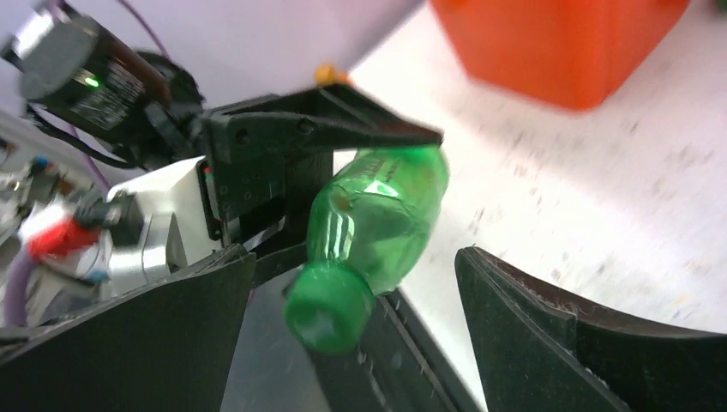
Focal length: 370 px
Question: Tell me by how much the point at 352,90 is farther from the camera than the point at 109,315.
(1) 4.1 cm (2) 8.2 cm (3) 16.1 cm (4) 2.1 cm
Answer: 3

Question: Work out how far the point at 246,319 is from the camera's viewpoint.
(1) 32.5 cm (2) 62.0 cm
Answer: 2

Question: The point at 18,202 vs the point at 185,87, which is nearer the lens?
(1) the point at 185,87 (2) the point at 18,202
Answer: 1

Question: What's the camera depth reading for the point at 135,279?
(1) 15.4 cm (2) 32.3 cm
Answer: 1

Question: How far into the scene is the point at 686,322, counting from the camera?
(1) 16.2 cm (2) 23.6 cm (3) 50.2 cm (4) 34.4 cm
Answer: 4

